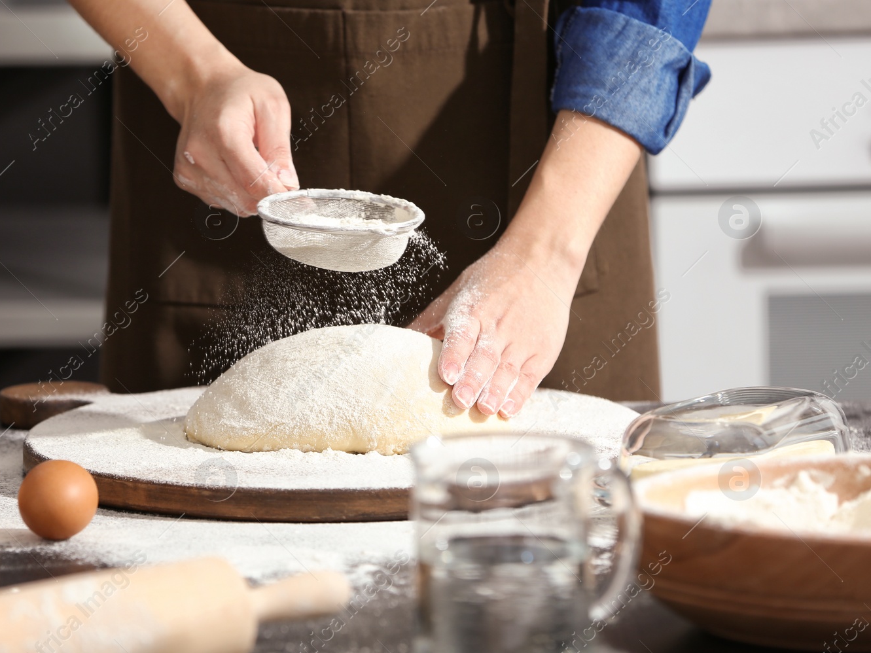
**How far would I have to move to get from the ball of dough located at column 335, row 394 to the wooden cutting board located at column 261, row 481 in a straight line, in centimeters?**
Best guess: 11.8 cm.

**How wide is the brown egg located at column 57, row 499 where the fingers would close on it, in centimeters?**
Around 4.5 cm across.

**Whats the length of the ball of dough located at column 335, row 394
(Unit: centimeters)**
Roughly 22.1 cm at its longest.

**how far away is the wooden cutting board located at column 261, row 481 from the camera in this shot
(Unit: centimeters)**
About 102.1 cm from the camera.

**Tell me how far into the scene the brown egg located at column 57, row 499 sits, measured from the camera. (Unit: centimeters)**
94.1 cm or so.

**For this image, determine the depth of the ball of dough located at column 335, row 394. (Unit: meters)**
1.117 m.

